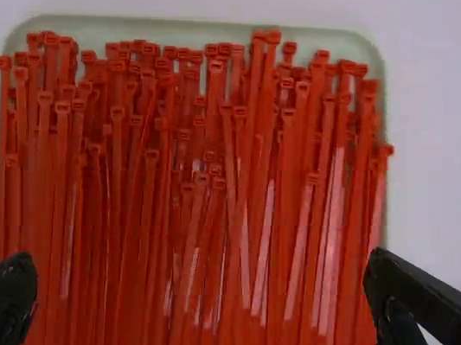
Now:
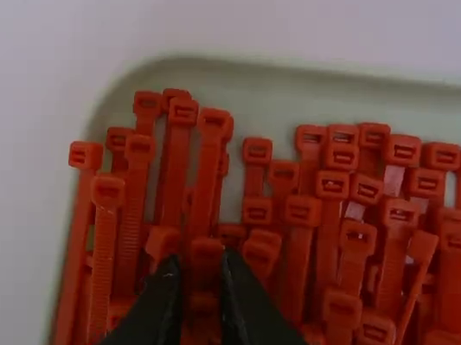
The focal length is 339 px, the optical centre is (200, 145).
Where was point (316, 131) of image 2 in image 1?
[113, 45]
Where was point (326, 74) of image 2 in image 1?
[117, 19]
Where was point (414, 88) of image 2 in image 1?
[156, 23]
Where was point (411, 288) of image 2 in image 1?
[150, 102]
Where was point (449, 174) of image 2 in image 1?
[175, 60]
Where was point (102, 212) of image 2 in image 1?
[14, 85]
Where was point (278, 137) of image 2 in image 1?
[100, 50]
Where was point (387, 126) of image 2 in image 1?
[144, 40]
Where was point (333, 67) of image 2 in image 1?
[119, 15]
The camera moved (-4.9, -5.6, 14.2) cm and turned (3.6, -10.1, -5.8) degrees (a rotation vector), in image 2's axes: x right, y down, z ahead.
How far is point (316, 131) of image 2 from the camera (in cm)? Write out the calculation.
In image 1: (113, 45)
Lens distortion: small
With the camera's turn undone = (113, 45) rotated by (-3.6, 10.1, 5.8) degrees = (184, 65)
Disparity in x = 184 - 316 = -132 px
Pixels from centre = 184 - 200 = -16 px
Depth = (focal length * move right - pixels from centre * move ahead) / disparity = (339 * (-4.9) - (-16) * 14.2) / (-132) = (-1661.1 - (-227.2)) / (-132) = -1433.9 / (-132) = 10.9 cm
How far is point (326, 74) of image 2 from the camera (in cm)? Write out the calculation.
In image 1: (117, 19)
Lens distortion: small
With the camera's turn undone = (117, 19) rotated by (-3.6, 10.1, 5.8) degrees = (191, 41)
Disparity in x = 191 - 326 = -135 px
Pixels from centre = 191 - 200 = -9 px
Depth = (focal length * move right - pixels from centre * move ahead) / disparity = (339 * (-4.9) - (-9) * 14.2) / (-135) = (-1661.1 - (-127.8)) / (-135) = -1533.3 / (-135) = 11.4 cm
